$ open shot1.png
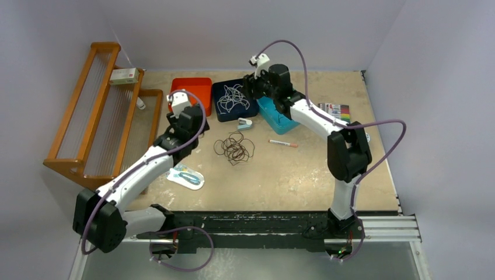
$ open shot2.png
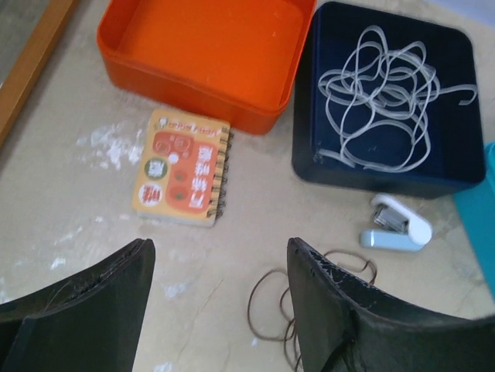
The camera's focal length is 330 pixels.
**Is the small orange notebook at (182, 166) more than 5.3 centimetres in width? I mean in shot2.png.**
Yep

